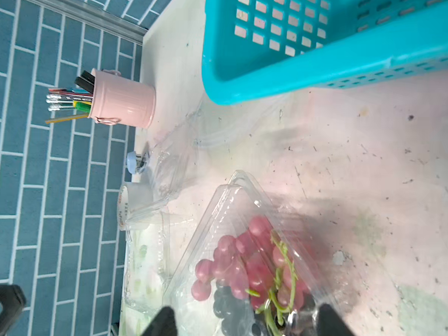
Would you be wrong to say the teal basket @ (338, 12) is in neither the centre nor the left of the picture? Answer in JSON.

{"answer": "no"}

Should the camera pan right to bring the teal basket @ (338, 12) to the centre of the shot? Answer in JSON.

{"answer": "yes"}

